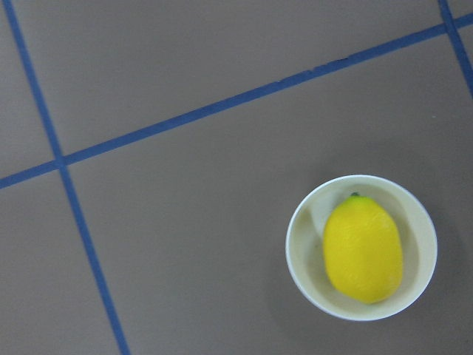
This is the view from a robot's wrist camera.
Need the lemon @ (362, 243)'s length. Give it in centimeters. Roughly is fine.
close to 9 cm

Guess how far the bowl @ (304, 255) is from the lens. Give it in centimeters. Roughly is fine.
The depth is 31 cm.

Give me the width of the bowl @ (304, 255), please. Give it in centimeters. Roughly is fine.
Around 12 cm across.

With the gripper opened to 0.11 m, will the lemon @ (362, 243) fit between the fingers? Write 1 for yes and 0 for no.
1

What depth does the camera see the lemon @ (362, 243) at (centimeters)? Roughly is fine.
Somewhere near 27 cm.

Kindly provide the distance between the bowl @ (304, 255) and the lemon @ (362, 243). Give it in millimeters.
I get 59 mm.

